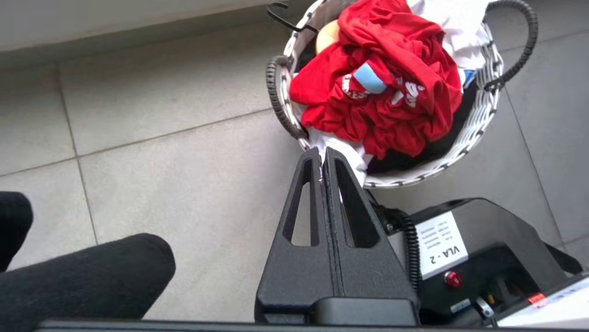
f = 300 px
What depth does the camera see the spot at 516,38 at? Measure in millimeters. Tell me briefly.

Estimated at 906 mm.

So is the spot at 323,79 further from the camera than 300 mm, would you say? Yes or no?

Yes.

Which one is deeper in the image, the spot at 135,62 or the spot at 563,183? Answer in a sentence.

The spot at 563,183, it's more distant.

